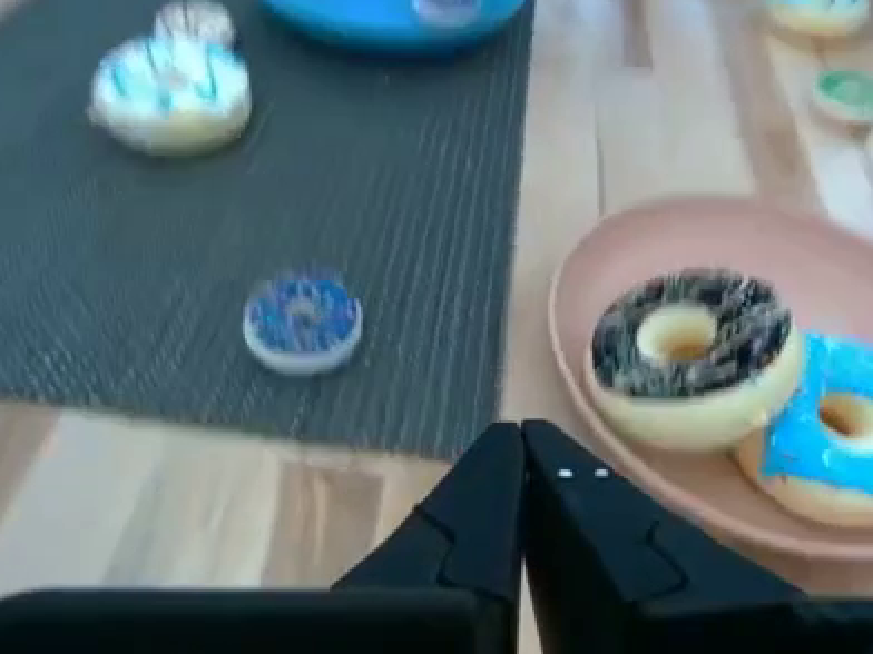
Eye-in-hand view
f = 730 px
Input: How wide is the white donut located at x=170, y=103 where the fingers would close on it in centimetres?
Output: 8.3
